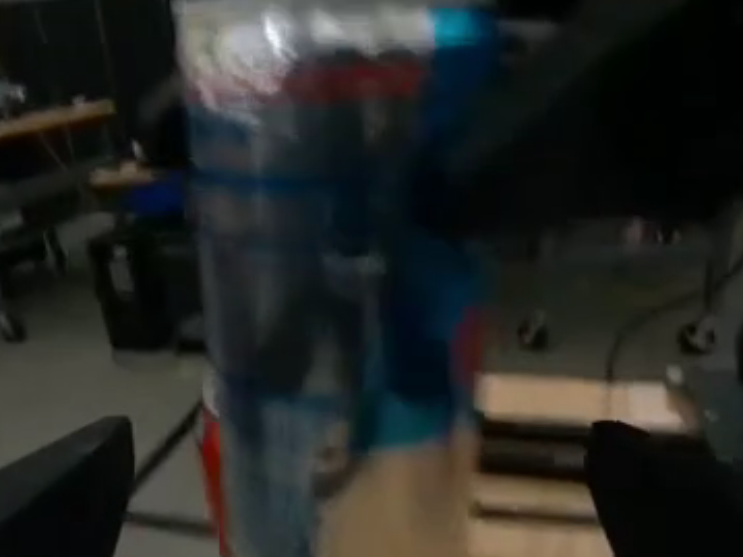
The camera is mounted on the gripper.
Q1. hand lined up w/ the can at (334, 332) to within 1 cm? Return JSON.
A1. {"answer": false}

